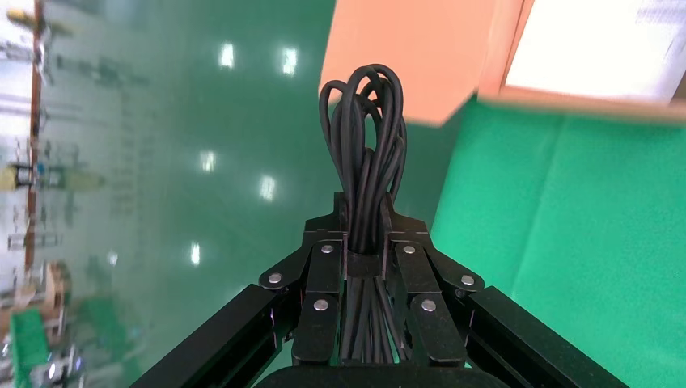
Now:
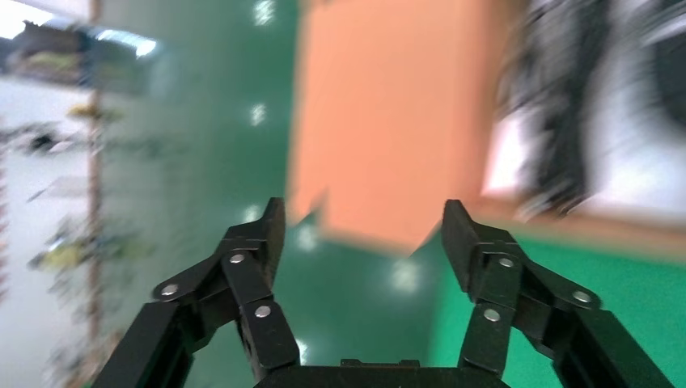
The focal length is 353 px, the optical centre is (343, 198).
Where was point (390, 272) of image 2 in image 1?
hidden
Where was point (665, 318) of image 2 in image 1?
[604, 174]
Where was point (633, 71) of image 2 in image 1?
out of view
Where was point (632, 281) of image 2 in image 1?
[586, 148]
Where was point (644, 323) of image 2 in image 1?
[589, 180]
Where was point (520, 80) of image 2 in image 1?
out of view
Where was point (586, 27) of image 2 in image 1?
out of view
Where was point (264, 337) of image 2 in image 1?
on the gripper
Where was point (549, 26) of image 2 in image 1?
out of view
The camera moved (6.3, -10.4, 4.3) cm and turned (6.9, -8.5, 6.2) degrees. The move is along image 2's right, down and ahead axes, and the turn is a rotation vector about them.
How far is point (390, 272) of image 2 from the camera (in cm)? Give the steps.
Match in image 1: hidden, so can't triangulate
Estimated depth ≈ 46.1 cm
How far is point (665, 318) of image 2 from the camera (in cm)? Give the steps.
Match in image 1: (604, 174)
Lens distortion: small
Corrected for the turn = (604, 174) rotated by (-6.9, 8.5, -6.2) degrees = (691, 181)
Parallax in y = 181 - 318 = -137 px
Pixels from centre = 181 - 198 = -17 px
Depth = (focal length · move down - pixels from centre · move ahead) / parallax = (353 · (-10.4) - (-17) · 4.3) / (-137) = (-3671.2 - (-73.1)) / (-137) = -3598.1 / (-137) = 26.3 cm
